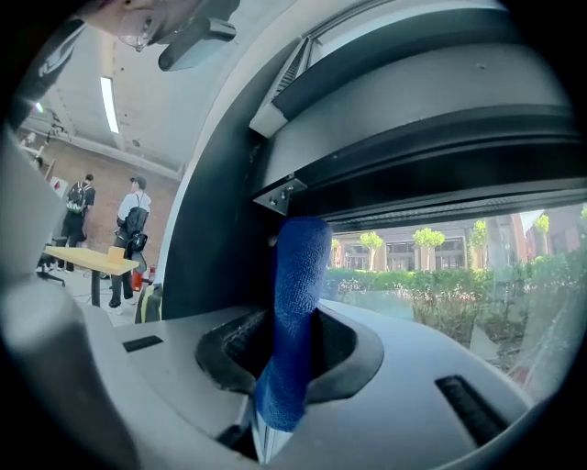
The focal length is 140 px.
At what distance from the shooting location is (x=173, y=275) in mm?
78

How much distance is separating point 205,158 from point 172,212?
0.179 feet

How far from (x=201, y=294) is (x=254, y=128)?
162 mm

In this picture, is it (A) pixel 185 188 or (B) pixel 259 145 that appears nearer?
(A) pixel 185 188

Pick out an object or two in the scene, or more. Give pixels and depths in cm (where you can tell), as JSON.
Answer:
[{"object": "fuzzy blue cloth", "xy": [300, 272], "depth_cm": 8.7}, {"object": "window glass", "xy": [439, 265]}]

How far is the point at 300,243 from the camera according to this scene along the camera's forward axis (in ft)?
0.314

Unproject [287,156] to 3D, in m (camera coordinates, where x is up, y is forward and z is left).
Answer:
(0.051, 0.087, 0.004)

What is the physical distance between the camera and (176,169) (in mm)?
2619

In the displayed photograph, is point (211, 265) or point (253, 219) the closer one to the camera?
point (211, 265)

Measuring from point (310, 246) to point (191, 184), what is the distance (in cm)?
10.4

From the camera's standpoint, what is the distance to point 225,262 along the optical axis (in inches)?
4.24

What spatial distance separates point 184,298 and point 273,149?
5.44 inches

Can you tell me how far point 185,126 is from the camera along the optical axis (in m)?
1.731

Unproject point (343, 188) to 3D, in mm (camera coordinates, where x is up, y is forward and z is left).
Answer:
(38, 117, -44)

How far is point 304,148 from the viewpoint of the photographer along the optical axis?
7.7 cm

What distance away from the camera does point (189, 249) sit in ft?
0.289

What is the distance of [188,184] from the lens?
0.294 ft

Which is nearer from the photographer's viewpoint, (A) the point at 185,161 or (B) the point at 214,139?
(B) the point at 214,139
